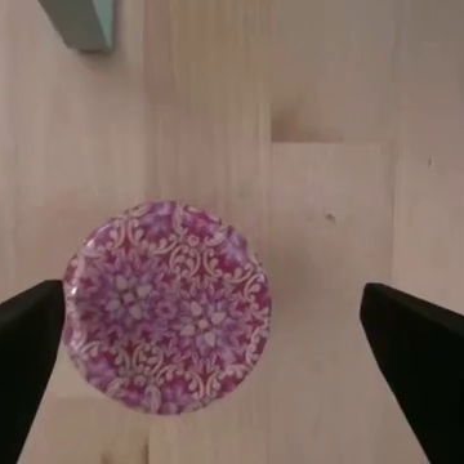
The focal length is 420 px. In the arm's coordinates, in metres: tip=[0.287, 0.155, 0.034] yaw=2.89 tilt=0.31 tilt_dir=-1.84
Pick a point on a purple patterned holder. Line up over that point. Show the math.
Purple patterned holder: at (170, 309)
Going straight down, the gripper lands at: (217, 297)
Gap right in the image ≈ -0.013 m
Gap up in the image ≈ -0.003 m
Image right, in the arm's axes = (cos(yaw), sin(yaw)) = (cos(2.89), sin(2.89)) = (-0.969, 0.249)
Image up, in the arm's axes = (-sin(yaw), cos(yaw)) = (-0.249, -0.969)
Move = gap right × image right + gap up × image up = -0.013 × (-0.969, 0.249) + (-0.003) × (-0.249, -0.969) = (0.013, 0.000) m
Target = tip + move = (0.287, 0.155) + (0.013, 0.000) = (0.300, 0.155) m
Length of the move = √(0.013² + 0.000²) = 0.013 m
Lined up to begin with (within 0.02 m)? 0.013 < 0.02, so yes
